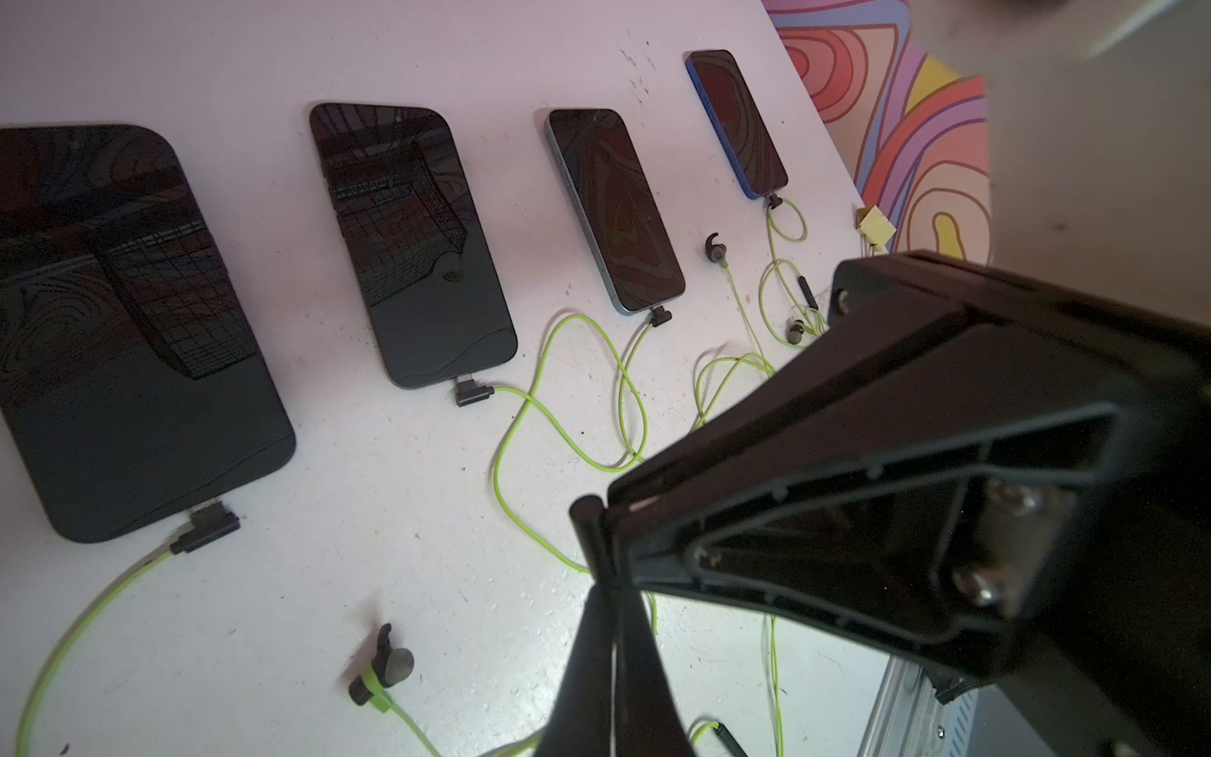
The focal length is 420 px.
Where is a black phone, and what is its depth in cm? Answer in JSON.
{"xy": [590, 140], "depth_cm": 31.6}
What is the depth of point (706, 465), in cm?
8.4
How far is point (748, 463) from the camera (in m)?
0.079
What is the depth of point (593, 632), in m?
0.078
